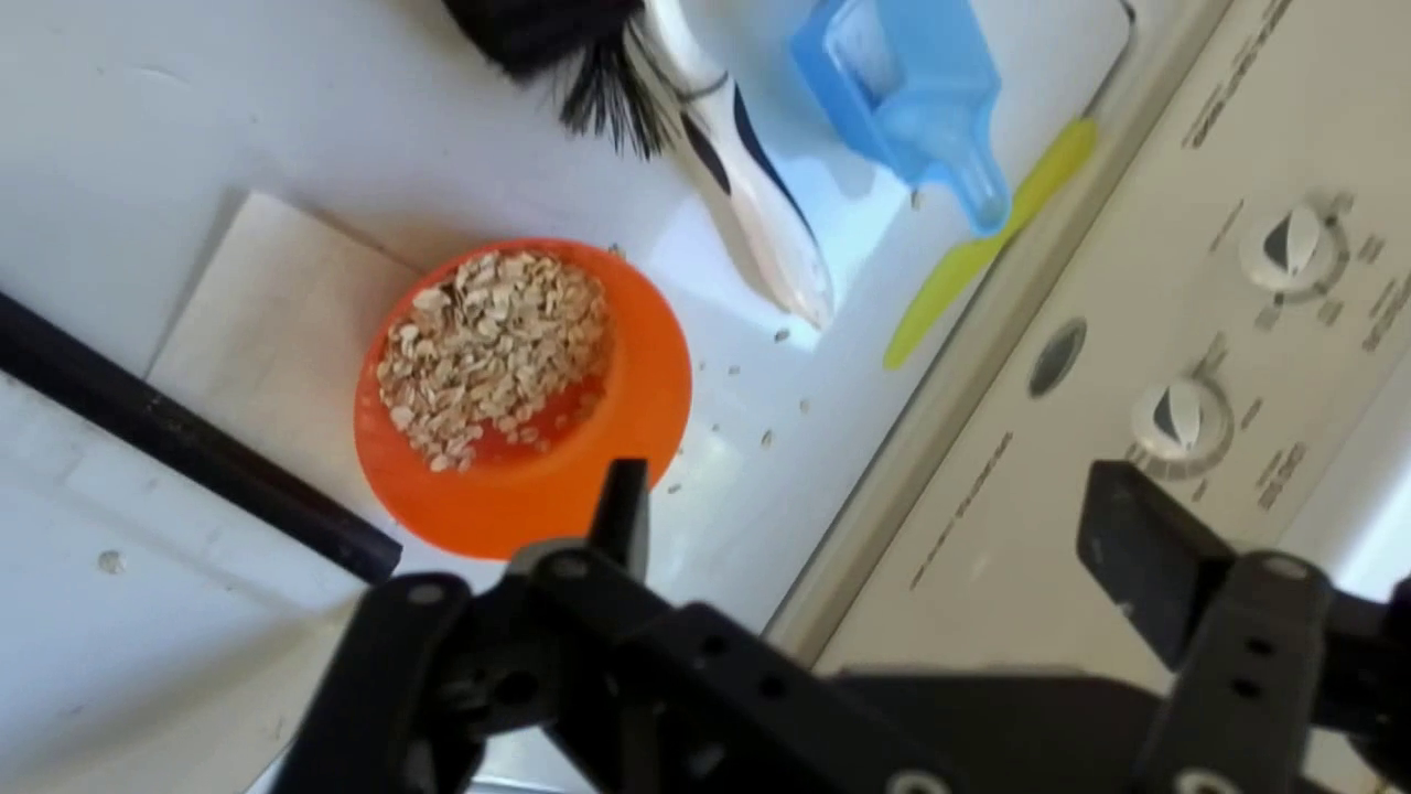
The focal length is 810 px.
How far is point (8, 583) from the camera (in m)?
0.279
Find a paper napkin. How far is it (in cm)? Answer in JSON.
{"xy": [277, 298], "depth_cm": 28.6}
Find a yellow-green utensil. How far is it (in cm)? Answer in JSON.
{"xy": [981, 254], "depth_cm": 44.2}
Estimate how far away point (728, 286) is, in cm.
37.0
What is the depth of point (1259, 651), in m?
0.091
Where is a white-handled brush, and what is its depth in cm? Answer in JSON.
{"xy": [761, 210], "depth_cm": 33.3}
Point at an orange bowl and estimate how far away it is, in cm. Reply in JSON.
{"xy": [617, 441], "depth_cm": 34.7}
